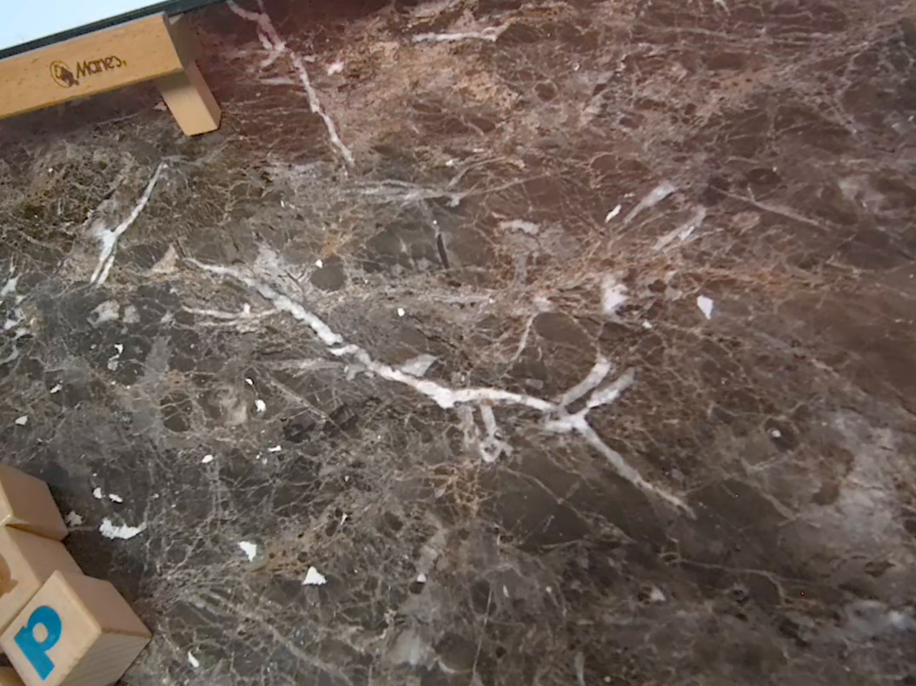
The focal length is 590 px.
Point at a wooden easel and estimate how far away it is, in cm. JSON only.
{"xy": [142, 50], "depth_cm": 25.4}
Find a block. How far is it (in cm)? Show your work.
Pixel: (73, 640)
Edge pixels: (28, 601), (116, 680)
Apparent size = √((116 − 28)² + (680 − 601)²) = 118 px
Real size ≈ 3.9 cm
Distance from the camera = focal length × real size / apparent size = 590 × 3.9 / 118 = 19.5 cm
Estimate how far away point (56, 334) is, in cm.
28.1
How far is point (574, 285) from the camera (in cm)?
22.2
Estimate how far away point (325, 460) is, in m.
0.222
